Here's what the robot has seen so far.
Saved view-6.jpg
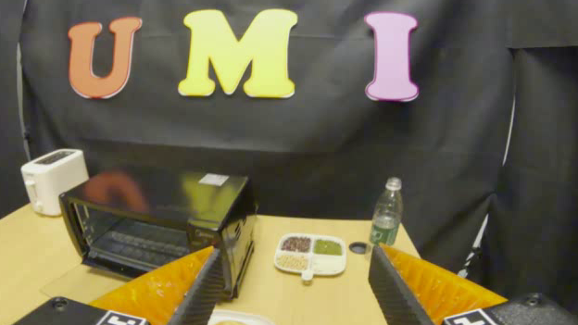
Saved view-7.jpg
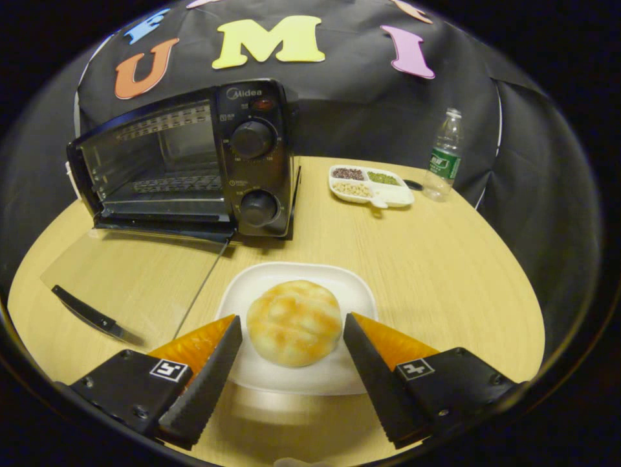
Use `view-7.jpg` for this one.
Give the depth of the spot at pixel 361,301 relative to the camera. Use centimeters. about 19.5 centimetres
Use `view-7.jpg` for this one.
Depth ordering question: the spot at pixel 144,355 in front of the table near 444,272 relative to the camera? yep
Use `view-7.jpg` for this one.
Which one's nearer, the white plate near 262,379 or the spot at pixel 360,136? the white plate near 262,379
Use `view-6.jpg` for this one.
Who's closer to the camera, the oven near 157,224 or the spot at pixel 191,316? the spot at pixel 191,316
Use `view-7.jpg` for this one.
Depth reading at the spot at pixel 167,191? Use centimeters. about 29.2 centimetres
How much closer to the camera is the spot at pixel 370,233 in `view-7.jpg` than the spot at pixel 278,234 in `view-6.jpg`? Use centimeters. 47.1 centimetres
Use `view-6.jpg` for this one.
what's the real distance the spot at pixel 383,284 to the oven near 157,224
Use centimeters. about 42.6 centimetres
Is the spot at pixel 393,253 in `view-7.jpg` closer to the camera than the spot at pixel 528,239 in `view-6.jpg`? yep
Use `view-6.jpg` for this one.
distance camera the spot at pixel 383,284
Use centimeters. about 12.5 centimetres
